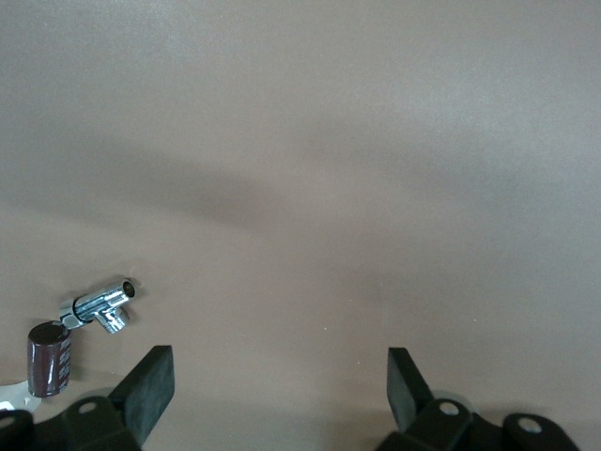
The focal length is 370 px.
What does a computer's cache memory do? It keeps frequently used data close to the processor so it can be reached faster.
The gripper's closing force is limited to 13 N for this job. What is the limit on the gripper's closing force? The closing force is limited to 13 N.
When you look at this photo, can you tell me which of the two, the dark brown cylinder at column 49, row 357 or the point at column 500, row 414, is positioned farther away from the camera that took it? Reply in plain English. Looks like the point at column 500, row 414.
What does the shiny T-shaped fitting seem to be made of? Chrome-coloured metal
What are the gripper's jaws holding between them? Nothing
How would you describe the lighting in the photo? The lighting is soft and somewhat dim, with faint blurry shadows on the surface.
